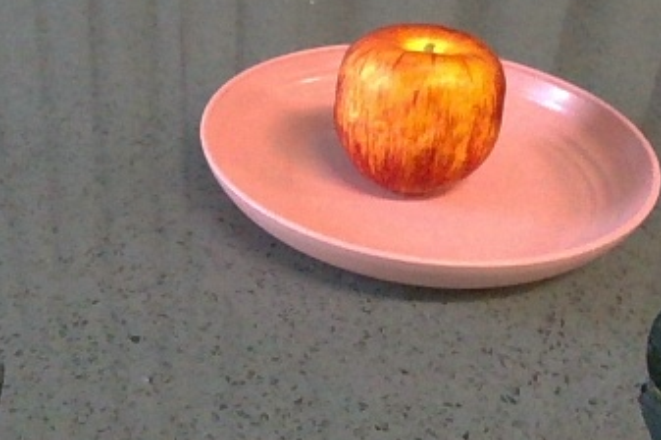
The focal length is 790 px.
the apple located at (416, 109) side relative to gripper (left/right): Right
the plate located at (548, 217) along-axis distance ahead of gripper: 0.194 meters
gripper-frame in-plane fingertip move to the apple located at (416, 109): 0.062 meters right, then 0.066 meters down
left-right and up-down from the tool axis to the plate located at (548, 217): 0.123 meters right, then 0.116 meters down
